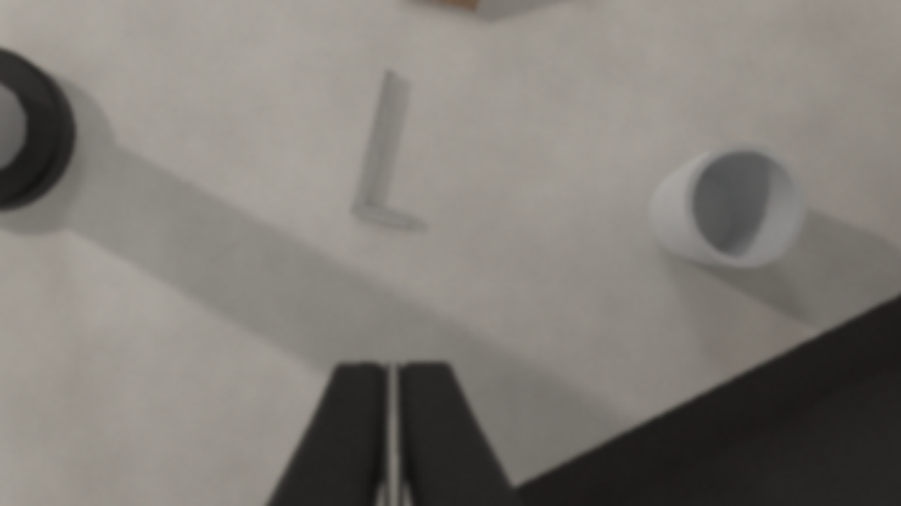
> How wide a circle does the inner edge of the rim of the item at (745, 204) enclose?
5.5 centimetres
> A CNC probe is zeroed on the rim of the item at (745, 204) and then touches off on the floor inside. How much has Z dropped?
5.3 centimetres
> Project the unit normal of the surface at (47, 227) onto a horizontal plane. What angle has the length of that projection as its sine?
0°
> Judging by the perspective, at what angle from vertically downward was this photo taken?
8°
